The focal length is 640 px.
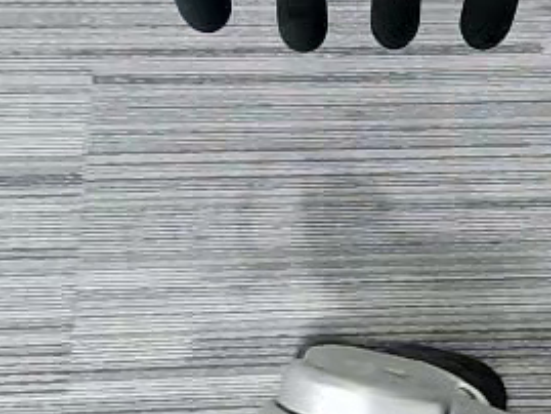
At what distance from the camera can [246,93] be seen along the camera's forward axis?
0.634 meters

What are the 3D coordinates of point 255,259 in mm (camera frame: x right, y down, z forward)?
(-17, 47, 596)

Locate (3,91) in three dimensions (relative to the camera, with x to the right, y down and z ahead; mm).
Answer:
(-264, -115, 651)

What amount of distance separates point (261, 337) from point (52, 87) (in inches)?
12.55

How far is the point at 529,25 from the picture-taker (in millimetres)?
633

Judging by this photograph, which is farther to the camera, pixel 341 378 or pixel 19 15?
pixel 19 15

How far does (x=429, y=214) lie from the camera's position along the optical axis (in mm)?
595

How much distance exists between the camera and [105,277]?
60.3 cm

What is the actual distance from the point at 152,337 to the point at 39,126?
23.2cm

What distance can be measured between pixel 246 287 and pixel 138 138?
0.589ft

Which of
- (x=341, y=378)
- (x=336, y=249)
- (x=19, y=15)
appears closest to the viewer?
(x=341, y=378)

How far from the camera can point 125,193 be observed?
0.618 m

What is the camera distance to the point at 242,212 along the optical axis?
0.607 meters

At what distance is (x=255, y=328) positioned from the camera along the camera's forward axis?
1.911ft

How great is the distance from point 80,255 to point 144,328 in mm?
90

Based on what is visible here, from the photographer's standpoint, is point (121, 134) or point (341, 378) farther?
point (121, 134)

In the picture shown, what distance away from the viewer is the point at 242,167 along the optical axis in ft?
2.024

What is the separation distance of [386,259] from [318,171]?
0.105 meters

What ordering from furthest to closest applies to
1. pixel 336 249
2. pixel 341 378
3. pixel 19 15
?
pixel 19 15
pixel 336 249
pixel 341 378

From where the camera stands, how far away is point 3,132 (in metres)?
0.642

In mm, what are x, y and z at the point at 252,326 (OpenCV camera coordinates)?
(-18, 105, 583)

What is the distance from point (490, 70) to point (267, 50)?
228mm

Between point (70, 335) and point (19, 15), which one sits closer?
point (70, 335)
